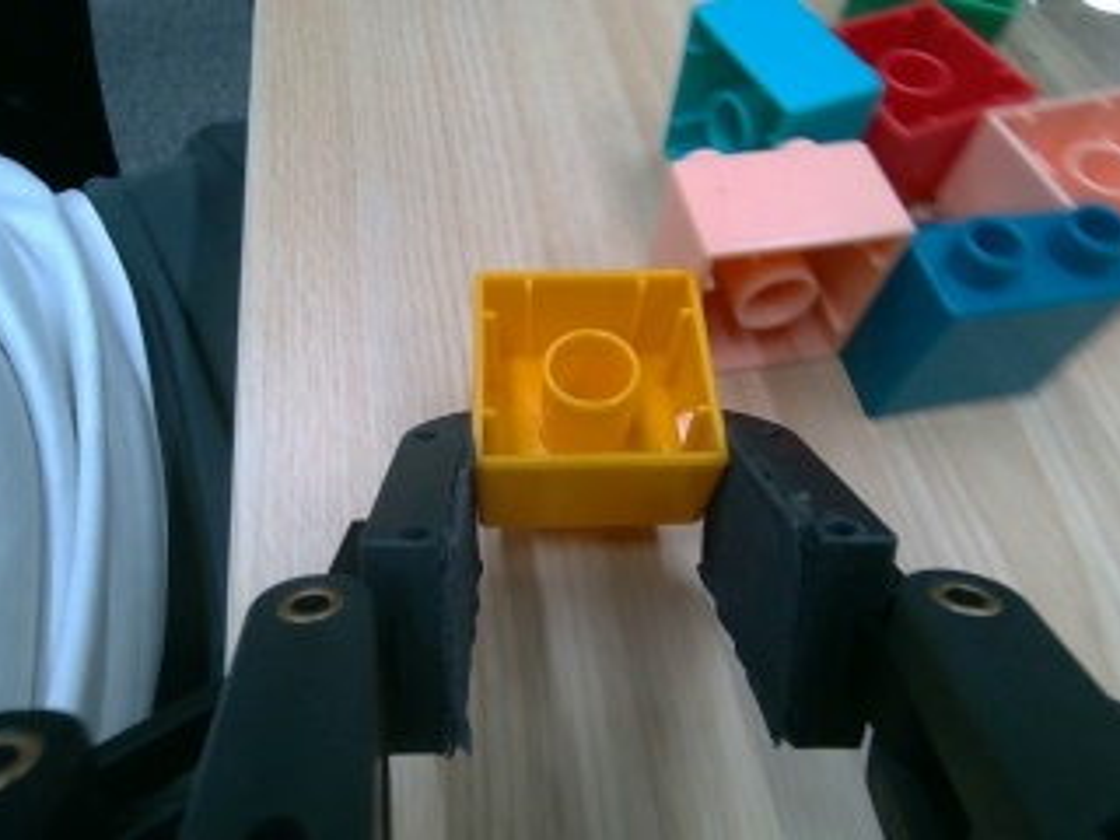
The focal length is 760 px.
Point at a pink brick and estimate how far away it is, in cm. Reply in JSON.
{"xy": [785, 246], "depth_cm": 10.6}
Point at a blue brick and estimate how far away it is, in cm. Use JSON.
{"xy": [999, 306], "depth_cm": 10.5}
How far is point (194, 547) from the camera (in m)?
0.18
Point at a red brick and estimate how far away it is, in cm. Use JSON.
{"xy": [936, 89], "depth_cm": 13.8}
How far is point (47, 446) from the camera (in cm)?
16.3
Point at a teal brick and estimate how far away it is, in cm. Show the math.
Pixel: (771, 68)
Opposite edges: (680, 80), (880, 80)
Apparent size = 880 - 680 = 200 px
Physical size ≈ 3.5 cm
Distance from the camera = focal length × physical size / apparent size = 760 × 3.5 / 200 = 13.3 cm
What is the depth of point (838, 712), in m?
0.07
